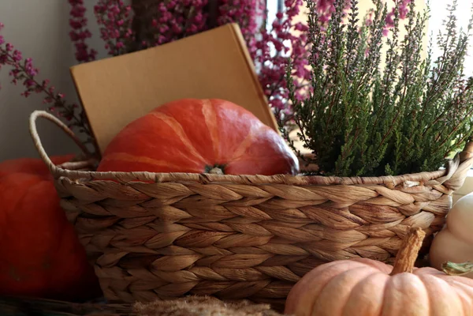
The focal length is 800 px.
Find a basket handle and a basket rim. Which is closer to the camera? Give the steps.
Basket handle: at (39, 139), depth ≈ 74.4 cm
Basket rim: at (246, 179), depth ≈ 64.3 cm
Compare the depths: 64.3 < 74.4
Closer to the camera: basket rim
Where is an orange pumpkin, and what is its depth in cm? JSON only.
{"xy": [199, 141], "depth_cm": 72.6}
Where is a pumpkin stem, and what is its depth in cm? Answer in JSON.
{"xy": [408, 251], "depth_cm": 62.5}
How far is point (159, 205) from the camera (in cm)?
65.2
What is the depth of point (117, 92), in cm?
86.4
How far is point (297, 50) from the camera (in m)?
0.925
